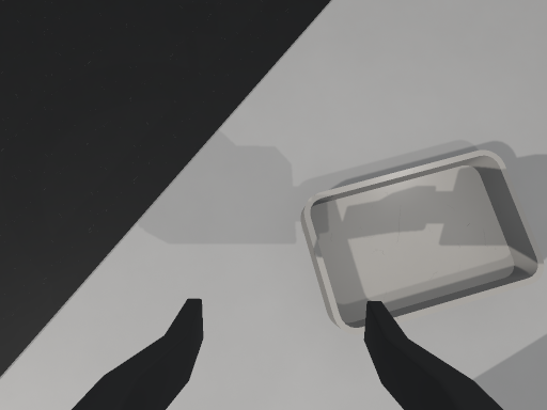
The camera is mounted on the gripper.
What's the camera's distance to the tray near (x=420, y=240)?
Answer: 10.7 inches
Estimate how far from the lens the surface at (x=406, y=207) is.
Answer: 10.8 inches
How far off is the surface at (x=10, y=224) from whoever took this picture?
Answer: 41.4 inches
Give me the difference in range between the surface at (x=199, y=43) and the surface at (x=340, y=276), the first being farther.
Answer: 35.8 inches
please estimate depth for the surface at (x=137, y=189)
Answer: 42.5 inches
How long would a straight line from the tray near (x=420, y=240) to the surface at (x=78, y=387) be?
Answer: 10.6 inches
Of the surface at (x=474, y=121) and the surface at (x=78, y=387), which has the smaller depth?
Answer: The surface at (x=78, y=387)
